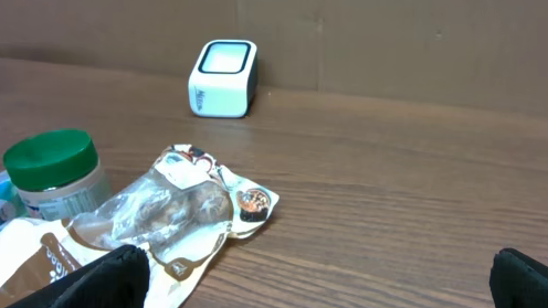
1. sideways offset the packet at (190, 205) vs gripper
Answer in inches. Count right as positive.
-4.7
2. Hey, is the round green lid within 20 in of your fingertips right now? (Y/N)
Y
3. Tool tip moves 10 in along its heading. Still short of the packet at (190, 205) afterwards? (Y/N)
N
